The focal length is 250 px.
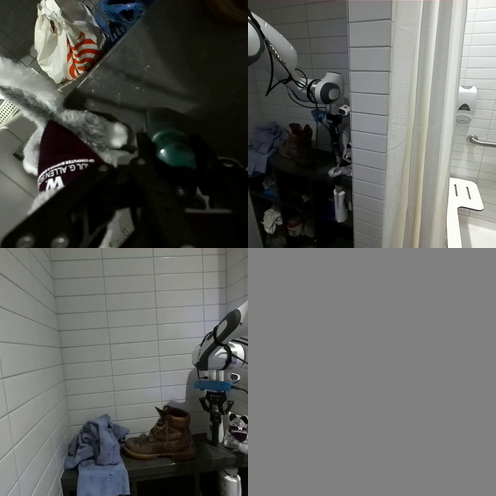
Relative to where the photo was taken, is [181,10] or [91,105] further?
[91,105]

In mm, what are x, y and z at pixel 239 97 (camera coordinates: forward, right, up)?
(274, 126, 29)

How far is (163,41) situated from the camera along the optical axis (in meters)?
0.257

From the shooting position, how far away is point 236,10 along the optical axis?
8.38 inches

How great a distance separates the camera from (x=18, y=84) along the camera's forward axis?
0.694ft

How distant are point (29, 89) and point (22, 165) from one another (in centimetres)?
11.1

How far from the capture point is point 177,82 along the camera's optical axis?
26.9 cm

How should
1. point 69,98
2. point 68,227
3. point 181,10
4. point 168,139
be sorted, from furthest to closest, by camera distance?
1. point 69,98
2. point 181,10
3. point 168,139
4. point 68,227

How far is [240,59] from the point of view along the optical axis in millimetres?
261

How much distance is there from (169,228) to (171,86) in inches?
8.32

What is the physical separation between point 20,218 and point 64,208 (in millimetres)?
167

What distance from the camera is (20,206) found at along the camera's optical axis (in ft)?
0.795

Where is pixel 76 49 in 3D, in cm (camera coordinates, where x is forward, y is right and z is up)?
(97.8, -18.4, 28.7)

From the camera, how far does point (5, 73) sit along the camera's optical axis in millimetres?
207

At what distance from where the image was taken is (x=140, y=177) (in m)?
0.110

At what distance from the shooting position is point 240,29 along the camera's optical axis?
25.1 centimetres

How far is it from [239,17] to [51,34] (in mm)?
823

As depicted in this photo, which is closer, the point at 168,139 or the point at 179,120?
the point at 168,139

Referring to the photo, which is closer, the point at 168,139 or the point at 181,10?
the point at 168,139

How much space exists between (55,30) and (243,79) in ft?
2.682

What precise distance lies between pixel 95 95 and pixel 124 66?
4.4 cm

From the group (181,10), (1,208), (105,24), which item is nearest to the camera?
(1,208)

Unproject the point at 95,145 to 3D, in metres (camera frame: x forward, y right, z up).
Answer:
(0.234, -0.026, -0.020)
